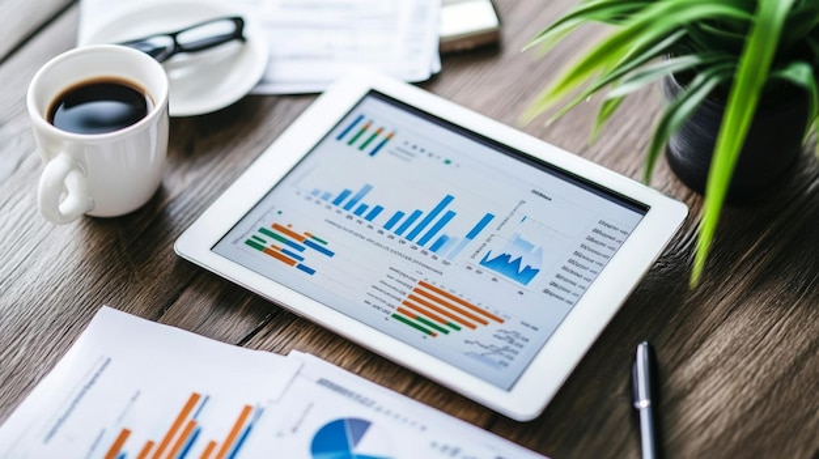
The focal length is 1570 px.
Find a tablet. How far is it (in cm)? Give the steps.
Pixel: (438, 238)
Edge pixels: (223, 195), (635, 285)
Apparent size = √((635 − 223)² + (285 − 195)²) = 422 px
True size ≈ 25.8 cm
Distance = focal length × true size ÷ apparent size = 1570 × 25.8 ÷ 422 = 96.0 cm
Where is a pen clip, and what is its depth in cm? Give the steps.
Pixel: (641, 377)
Edge pixels: (641, 408), (643, 341)
Apparent size = √((643 − 641)² + (408 − 341)²) = 67 px
True size ≈ 3.8 cm
Distance = focal length × true size ÷ apparent size = 1570 × 3.8 ÷ 67 = 89.0 cm
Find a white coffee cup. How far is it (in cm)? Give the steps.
Pixel: (105, 153)
Edge pixels: (90, 215), (110, 45)
Apparent size = √((110 − 90)² + (215 − 45)²) = 171 px
True size ≈ 10.4 cm
Distance = focal length × true size ÷ apparent size = 1570 × 10.4 ÷ 171 = 95.5 cm
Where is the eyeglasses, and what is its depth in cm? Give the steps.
Pixel: (190, 38)
Edge pixels: (119, 43), (243, 26)
Apparent size = √((243 − 119)² + (43 − 26)²) = 125 px
True size ≈ 8.5 cm
Distance = focal length × true size ÷ apparent size = 1570 × 8.5 ÷ 125 = 106.8 cm
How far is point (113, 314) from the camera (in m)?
0.946
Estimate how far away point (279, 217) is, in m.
0.975
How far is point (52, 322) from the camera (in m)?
0.952
